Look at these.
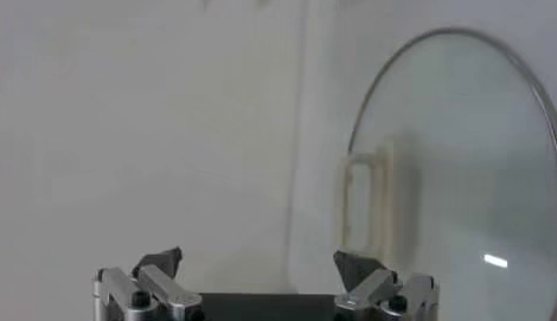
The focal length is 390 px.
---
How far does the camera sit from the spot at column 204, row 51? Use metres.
It's roughly 0.668 meters from the lens.
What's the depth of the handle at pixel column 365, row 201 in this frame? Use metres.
Its depth is about 0.432 meters.
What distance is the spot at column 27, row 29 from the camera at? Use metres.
The spot at column 27, row 29 sits about 0.610 meters away.
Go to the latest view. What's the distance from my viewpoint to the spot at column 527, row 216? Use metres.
That's 0.247 meters.
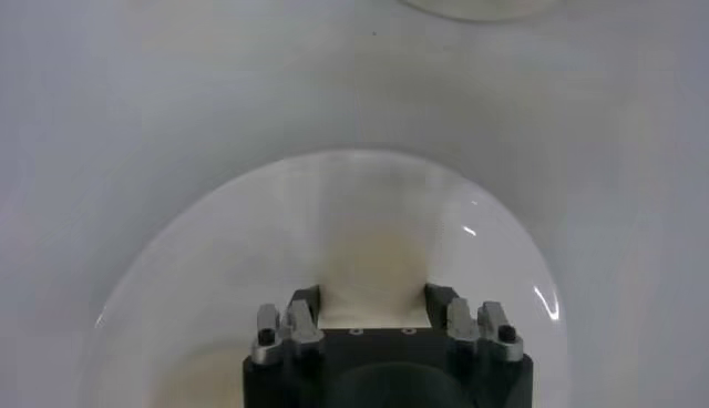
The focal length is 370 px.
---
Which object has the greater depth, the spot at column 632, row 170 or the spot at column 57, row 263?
That's the spot at column 632, row 170.
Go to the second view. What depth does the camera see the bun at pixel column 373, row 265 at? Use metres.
Close to 0.239 meters.
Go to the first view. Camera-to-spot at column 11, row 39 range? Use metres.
Around 0.605 meters.
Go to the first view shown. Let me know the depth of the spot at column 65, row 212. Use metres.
Roughly 0.637 meters.
